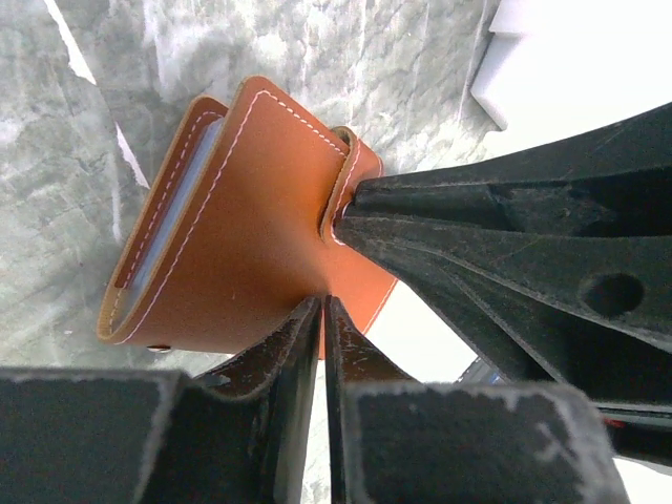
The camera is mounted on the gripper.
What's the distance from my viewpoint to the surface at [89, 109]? Around 0.095 m
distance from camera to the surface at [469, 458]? Around 0.030 m
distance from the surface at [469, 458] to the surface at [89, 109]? Around 0.105 m
